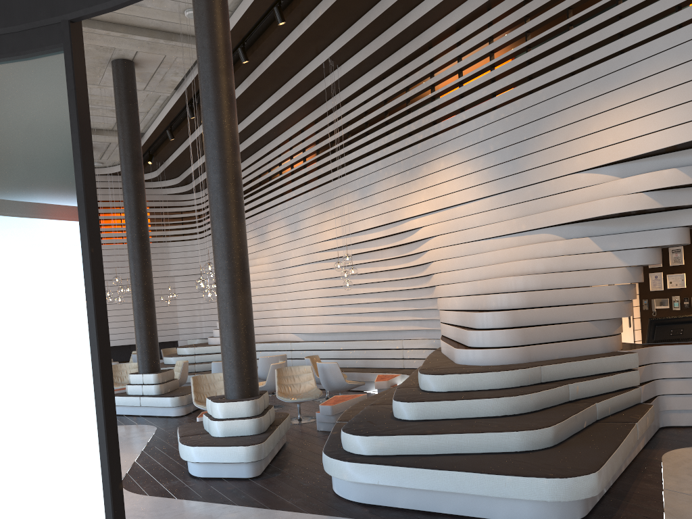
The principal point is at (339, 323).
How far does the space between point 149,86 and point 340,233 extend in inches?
181

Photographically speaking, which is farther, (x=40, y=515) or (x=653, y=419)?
(x=653, y=419)

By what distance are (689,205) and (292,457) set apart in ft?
15.9

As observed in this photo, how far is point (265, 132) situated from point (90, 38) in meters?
4.22

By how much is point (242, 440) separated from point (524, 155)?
4.66 meters

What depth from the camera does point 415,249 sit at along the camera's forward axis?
9.34 metres

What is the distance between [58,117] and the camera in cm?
166

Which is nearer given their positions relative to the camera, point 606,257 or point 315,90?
point 606,257

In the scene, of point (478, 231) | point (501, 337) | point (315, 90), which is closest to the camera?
point (501, 337)

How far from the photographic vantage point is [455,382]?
5.52m

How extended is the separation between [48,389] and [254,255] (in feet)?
42.8

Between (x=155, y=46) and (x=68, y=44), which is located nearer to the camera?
(x=68, y=44)

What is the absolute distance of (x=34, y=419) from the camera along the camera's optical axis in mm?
1724

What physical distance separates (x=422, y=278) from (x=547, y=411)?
468 centimetres

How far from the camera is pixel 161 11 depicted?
8811mm

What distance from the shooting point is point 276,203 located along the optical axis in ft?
43.4

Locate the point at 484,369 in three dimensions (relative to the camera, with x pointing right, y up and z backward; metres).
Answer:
(1.37, -0.43, -5.60)

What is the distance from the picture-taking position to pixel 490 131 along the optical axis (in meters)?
7.57

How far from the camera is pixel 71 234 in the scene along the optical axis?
1673 mm

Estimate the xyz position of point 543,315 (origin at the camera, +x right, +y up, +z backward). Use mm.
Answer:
(2117, 90, -6166)

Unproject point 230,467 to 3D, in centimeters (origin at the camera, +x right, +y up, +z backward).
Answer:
(-107, -141, -584)

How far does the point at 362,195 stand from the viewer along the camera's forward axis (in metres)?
10.2

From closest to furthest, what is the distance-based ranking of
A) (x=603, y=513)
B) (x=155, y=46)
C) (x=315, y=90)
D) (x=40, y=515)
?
1. (x=40, y=515)
2. (x=603, y=513)
3. (x=155, y=46)
4. (x=315, y=90)
